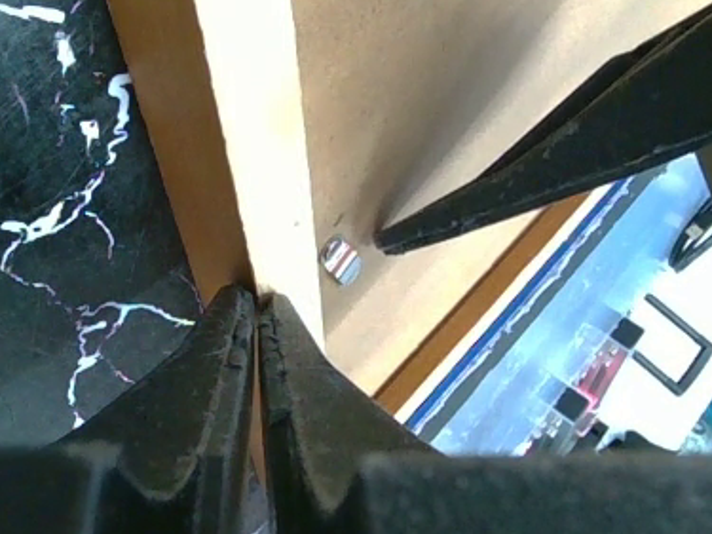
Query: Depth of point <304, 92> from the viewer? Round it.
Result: About 14 centimetres from the camera.
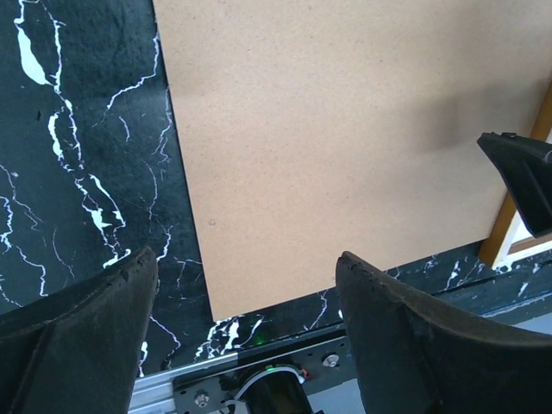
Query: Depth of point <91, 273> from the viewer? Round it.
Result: About 26 centimetres from the camera.
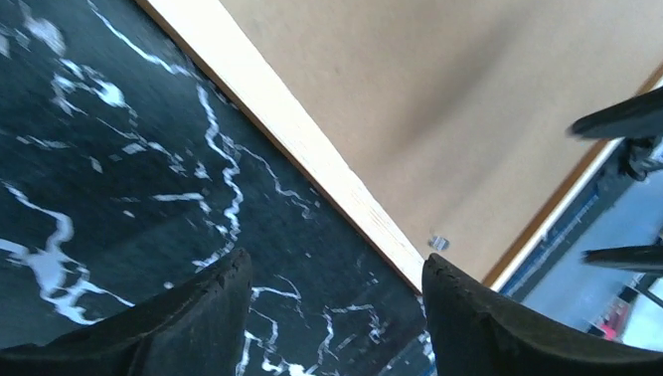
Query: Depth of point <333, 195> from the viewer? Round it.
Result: About 20 centimetres from the camera.
